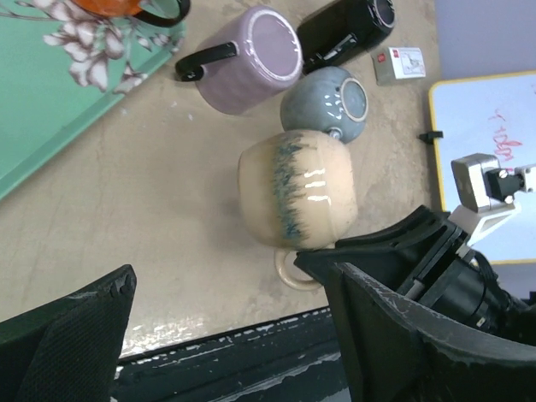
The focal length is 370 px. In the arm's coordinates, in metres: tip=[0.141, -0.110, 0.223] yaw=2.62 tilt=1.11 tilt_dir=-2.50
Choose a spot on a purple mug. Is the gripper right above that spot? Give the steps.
Purple mug: pixel (249, 58)
Going straight down, the gripper lands at: (92, 263)
Offset right in the image ≈ 0.103 m
Offset up in the image ≈ 0.186 m
Image right, in the arm's axes = (cos(yaw), sin(yaw)) = (cos(2.62), sin(2.62)) = (-0.867, 0.498)
Image up, in the arm's axes = (-sin(yaw), cos(yaw)) = (-0.498, -0.867)
Move = offset right × image right + offset up × image up = 0.103 × (-0.867, 0.498) + 0.186 × (-0.498, -0.867) = (-0.182, -0.110) m
New position = tip + move = (0.141, -0.110) + (-0.182, -0.110) = (-0.041, -0.220) m
Distance to move = √((-0.182)² + (-0.110)²) = 0.213 m
Lined up (within 0.02 m)? 0.213 ≥ 0.02, so no
